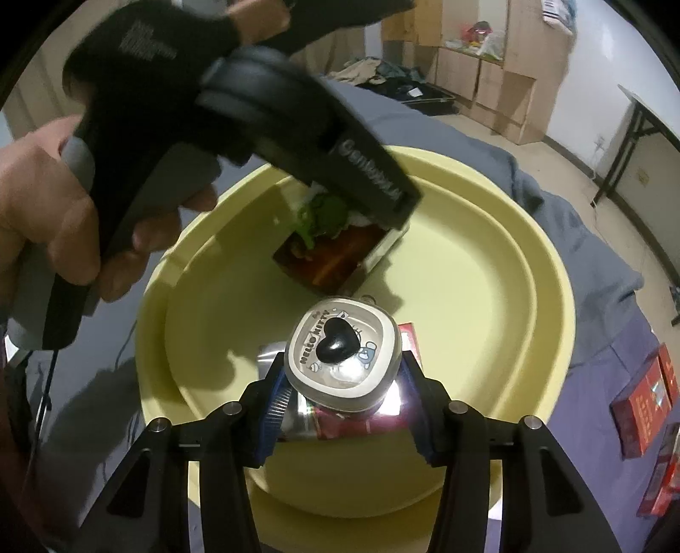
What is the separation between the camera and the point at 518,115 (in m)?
0.961

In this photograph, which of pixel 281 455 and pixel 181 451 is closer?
pixel 181 451

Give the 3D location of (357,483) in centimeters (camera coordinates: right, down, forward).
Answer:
(0.8, 10.7, 11.9)

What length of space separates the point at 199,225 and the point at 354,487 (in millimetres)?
207

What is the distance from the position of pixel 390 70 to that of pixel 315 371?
1878 millimetres

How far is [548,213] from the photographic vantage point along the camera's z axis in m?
0.178

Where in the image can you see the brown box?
(335, 259)

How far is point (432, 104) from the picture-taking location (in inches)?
48.09

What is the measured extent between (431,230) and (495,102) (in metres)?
1.563

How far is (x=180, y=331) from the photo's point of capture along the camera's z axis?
0.163 metres

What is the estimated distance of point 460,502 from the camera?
0.130 feet

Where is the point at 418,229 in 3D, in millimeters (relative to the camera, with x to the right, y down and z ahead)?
(60, -49, 197)

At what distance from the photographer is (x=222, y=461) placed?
2.04 inches

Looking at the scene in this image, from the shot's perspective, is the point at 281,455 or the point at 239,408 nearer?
the point at 239,408

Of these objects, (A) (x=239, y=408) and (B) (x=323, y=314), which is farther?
(B) (x=323, y=314)

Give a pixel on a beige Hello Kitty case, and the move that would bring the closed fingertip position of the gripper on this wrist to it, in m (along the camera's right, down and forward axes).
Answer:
[340,357], offset (-0.002, -0.013, -0.039)

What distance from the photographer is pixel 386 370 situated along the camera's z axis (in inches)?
3.59

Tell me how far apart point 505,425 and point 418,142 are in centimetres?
31.0

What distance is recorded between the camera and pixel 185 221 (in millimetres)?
232
